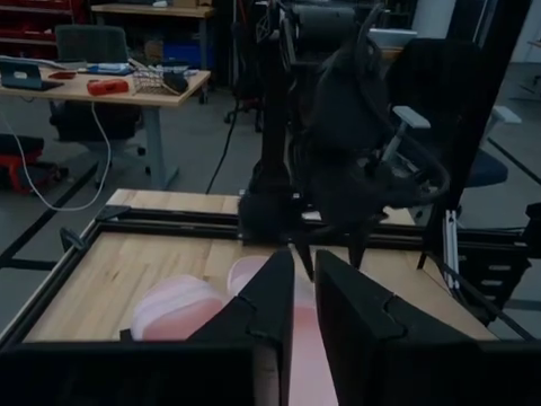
How far does the camera sit from the spot at x=504, y=142 in cm?
400 cm.
How long would a straight line from the spot at x=325, y=121 to the spot at x=32, y=258 be in cm?
226 cm.
how far away is the spot at x=401, y=45 from the camera in this shot
(in cm)
243 cm.
At what distance from the camera does the spot at x=49, y=268 appear in cm?
198 cm.
Okay, the spot at x=32, y=258 versus the spot at x=325, y=121: which one's closer to the camera?
The spot at x=325, y=121.
Which is nearer to the camera, would you say: the spot at x=105, y=108 or the spot at x=12, y=264?
The spot at x=12, y=264.
